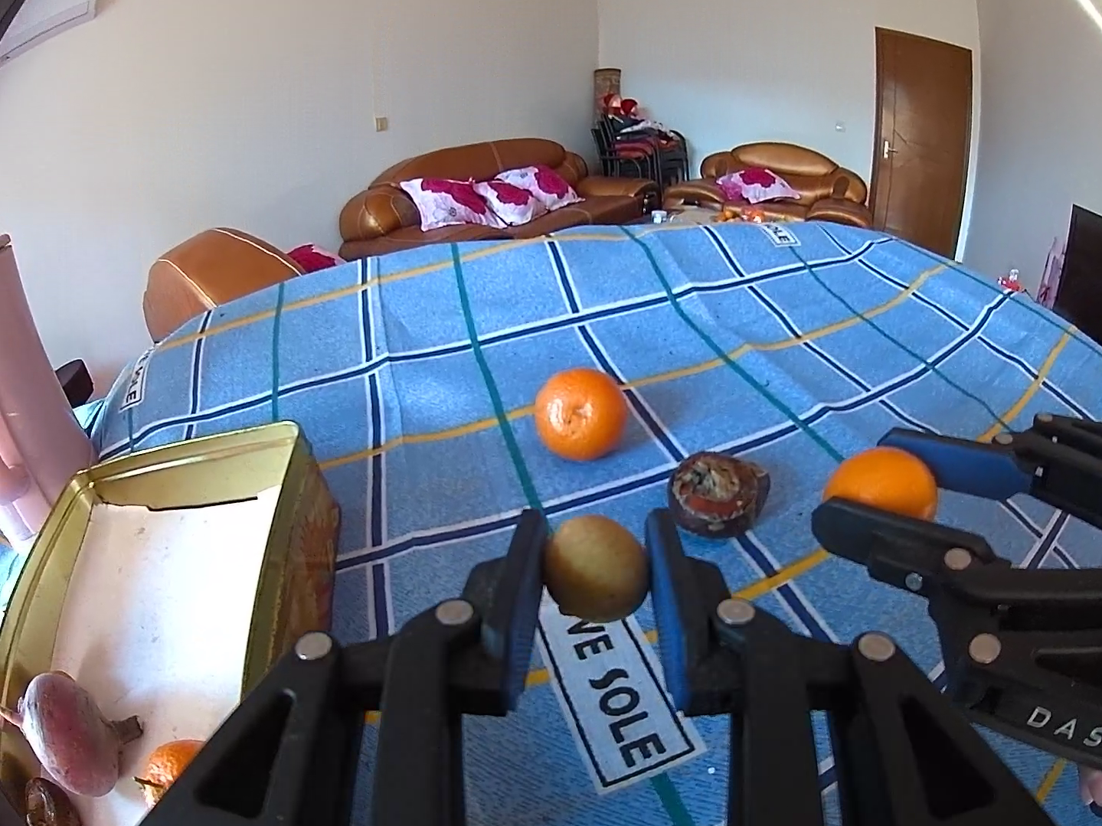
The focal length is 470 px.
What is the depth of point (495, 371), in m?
0.301
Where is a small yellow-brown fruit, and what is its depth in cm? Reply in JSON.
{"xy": [598, 575], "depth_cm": 9.9}
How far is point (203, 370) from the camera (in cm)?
27.0
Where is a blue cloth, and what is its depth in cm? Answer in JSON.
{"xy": [410, 364], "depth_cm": 29.9}
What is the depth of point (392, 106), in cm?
221.0
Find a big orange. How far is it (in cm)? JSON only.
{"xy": [580, 405], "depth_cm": 22.3}
